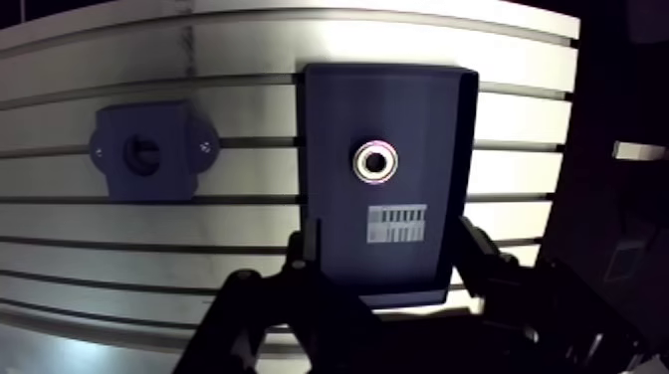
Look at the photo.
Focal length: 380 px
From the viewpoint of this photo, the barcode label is 322 millimetres away.
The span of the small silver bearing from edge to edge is 35 millimetres.
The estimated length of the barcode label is 50 millimetres.
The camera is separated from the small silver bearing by 297 millimetres.
